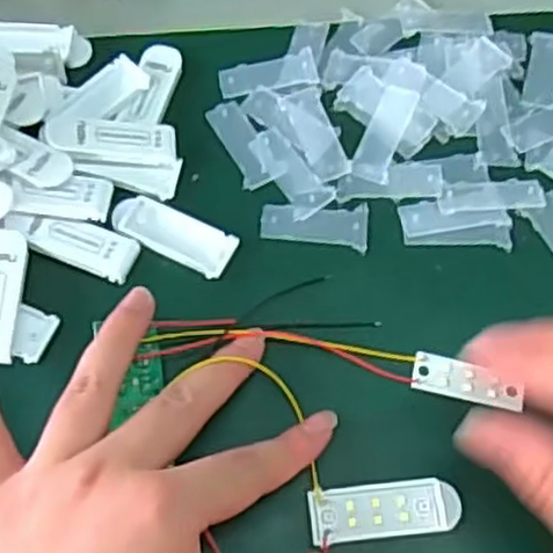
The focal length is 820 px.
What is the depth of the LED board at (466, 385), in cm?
34.1
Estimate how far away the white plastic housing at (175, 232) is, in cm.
36.7
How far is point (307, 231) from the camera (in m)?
0.368
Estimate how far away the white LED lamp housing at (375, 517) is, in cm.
31.7
